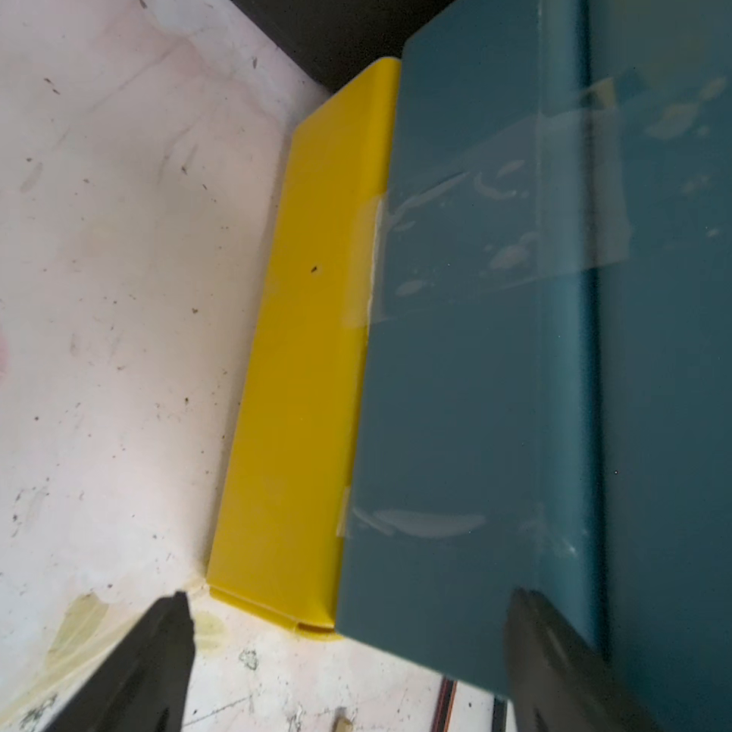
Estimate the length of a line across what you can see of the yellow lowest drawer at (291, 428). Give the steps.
True size ≈ 19.9 cm
Edges: (269, 619), (330, 98)
Size in the image = sqrt((330 - 269)^2 + (619 - 98)^2) = 525 px
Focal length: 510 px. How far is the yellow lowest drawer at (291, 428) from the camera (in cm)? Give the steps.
Depth = focal length * true size / size in the image = 510 * 19.9 / 525 = 19.3 cm
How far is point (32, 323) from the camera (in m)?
0.177
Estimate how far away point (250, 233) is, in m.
0.245
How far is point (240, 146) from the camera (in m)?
0.248
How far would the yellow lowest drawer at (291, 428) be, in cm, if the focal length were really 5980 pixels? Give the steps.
Depth = focal length * true size / size in the image = 5980 * 19.9 / 525 = 226.7 cm
